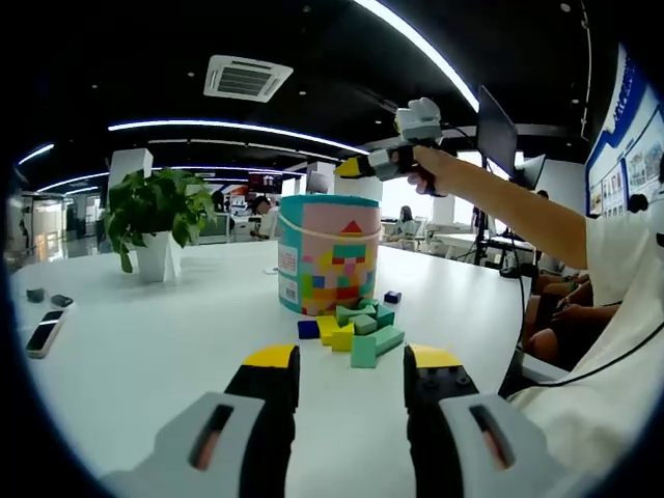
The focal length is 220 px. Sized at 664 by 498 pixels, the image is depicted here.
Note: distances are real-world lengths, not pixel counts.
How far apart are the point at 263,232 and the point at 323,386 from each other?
263.7 centimetres

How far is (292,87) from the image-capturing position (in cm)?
247.7

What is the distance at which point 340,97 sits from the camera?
287.7 centimetres

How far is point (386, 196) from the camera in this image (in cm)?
560.0

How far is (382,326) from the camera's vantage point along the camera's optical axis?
1.030 feet

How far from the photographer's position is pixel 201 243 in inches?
89.56

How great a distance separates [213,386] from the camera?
6.55 inches

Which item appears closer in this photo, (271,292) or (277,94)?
(271,292)

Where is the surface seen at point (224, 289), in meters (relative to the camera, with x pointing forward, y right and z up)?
(0.433, -0.276, -0.086)

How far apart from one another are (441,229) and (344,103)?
3345mm

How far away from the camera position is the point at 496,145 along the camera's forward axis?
0.826m

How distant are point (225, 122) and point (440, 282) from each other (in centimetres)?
416.7

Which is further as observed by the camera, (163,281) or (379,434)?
(163,281)

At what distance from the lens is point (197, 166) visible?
4.933 m

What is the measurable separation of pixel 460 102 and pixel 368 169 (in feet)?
11.870

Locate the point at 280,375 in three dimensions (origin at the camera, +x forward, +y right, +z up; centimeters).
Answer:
(8.0, -2.9, -5.3)

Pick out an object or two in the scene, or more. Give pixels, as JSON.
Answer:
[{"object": "white table", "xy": [156, 342]}]

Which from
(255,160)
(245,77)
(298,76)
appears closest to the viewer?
(245,77)
